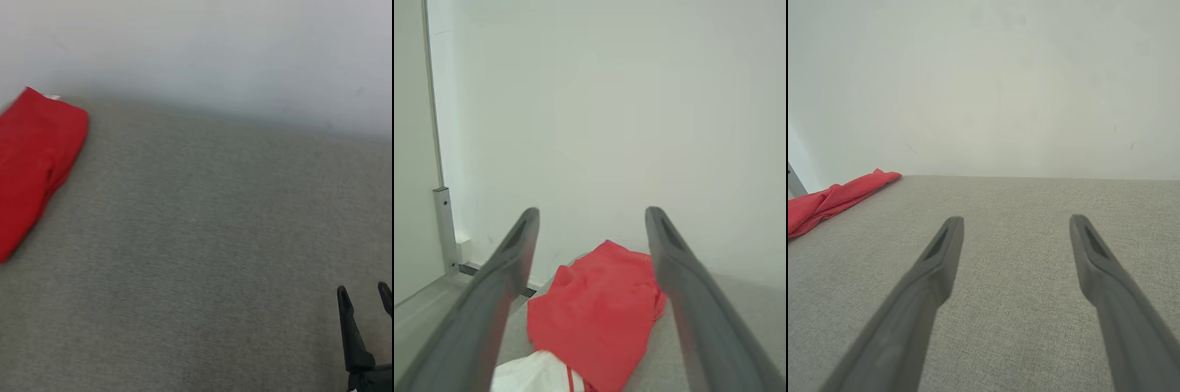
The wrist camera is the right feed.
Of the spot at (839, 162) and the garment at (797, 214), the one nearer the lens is the garment at (797, 214).
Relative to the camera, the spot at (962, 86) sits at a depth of 634 mm.
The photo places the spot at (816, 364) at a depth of 222 mm.
